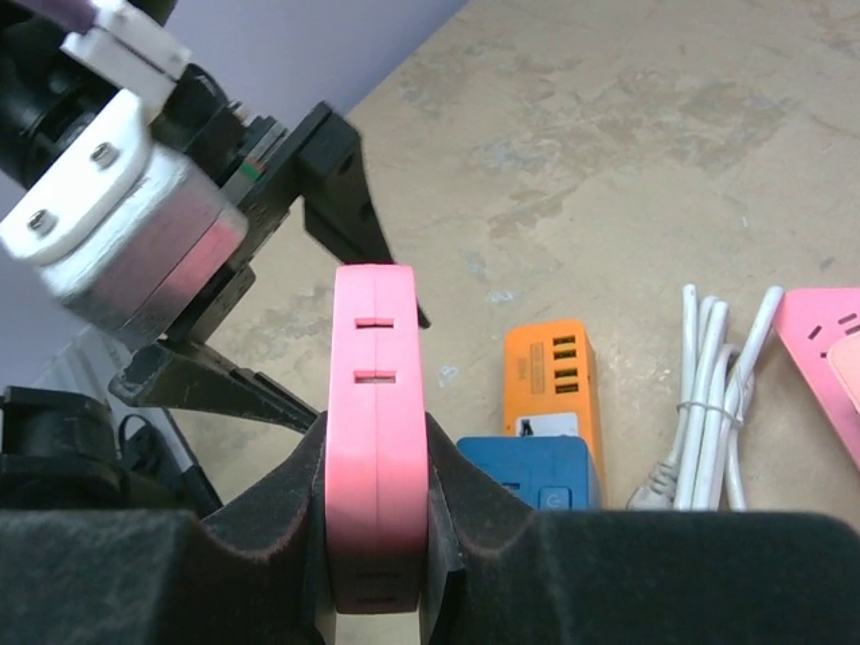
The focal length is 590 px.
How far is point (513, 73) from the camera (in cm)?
55.3
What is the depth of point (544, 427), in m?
0.32
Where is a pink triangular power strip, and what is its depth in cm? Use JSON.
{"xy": [824, 315], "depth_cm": 28.4}
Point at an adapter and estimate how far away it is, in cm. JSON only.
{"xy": [551, 362], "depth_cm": 33.9}
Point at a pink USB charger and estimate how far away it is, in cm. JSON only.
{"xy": [376, 462], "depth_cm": 9.2}
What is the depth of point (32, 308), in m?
0.58
